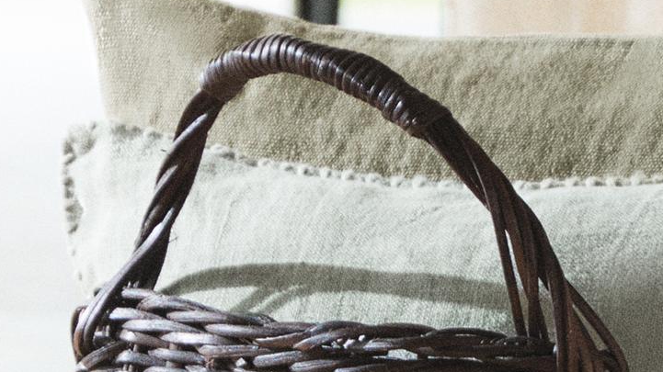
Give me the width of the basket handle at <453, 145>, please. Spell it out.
Nineteen centimetres
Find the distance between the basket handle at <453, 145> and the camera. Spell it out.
One hundred fifty-one centimetres
